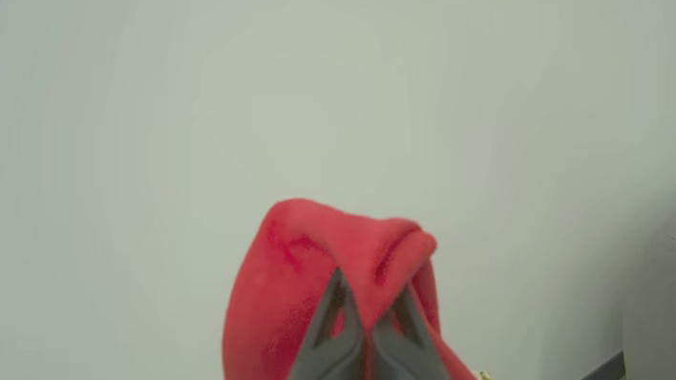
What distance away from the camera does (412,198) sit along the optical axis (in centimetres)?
46.6

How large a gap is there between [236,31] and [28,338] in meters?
0.289

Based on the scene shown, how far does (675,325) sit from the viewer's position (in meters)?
0.446

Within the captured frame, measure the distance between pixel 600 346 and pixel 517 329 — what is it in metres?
0.169

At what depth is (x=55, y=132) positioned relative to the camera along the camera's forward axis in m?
0.351

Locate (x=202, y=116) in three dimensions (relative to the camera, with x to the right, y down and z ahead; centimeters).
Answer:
(-10.7, -5.8, 38.4)

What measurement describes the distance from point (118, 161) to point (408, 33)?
0.888 feet

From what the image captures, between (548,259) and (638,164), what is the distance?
0.591 feet

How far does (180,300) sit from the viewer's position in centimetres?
40.3

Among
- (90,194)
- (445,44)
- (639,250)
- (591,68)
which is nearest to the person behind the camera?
(90,194)

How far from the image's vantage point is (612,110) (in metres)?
0.544

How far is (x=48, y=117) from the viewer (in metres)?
0.347

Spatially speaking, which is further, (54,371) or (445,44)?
(445,44)

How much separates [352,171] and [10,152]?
264 mm

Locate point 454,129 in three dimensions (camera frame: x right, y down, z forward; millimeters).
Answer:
(118, -61, 470)

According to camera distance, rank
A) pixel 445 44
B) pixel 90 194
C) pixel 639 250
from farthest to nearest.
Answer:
pixel 639 250 > pixel 445 44 > pixel 90 194

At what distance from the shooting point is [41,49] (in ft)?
1.109

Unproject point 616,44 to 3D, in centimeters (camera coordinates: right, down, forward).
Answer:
(32.7, -17.2, 52.7)

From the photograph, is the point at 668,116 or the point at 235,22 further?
the point at 668,116

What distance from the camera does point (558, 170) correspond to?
530mm

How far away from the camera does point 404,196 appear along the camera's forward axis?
46.3 cm

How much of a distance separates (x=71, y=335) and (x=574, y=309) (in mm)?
566

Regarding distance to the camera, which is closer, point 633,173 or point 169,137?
point 169,137
